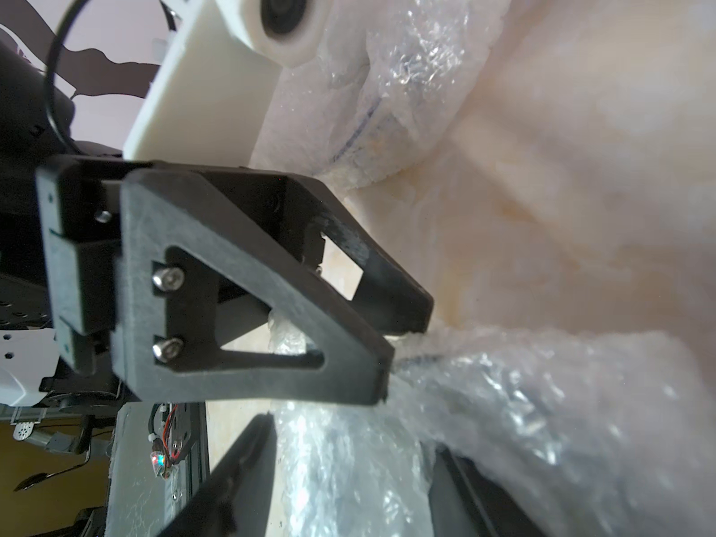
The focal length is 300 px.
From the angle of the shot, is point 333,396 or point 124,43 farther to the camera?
point 124,43

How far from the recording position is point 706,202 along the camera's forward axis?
0.10 metres

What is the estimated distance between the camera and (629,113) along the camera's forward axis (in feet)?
0.38

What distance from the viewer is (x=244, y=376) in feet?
0.27

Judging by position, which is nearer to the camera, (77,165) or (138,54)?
(77,165)

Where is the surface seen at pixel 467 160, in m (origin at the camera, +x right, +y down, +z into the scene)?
(0.059, -0.055, 0.164)

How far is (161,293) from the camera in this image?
81mm

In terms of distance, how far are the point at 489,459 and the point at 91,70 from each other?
0.63m

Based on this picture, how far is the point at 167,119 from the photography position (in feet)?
0.31

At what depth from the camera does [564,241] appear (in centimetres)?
12.4

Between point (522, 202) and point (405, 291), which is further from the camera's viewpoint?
point (522, 202)

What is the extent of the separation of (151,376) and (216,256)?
43 mm

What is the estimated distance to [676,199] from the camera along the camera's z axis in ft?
0.34

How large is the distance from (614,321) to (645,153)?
5.8 centimetres

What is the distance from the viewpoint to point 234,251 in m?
0.07

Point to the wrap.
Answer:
(532,395)

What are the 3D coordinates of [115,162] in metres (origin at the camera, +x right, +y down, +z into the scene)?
(-0.074, -0.030, 0.089)
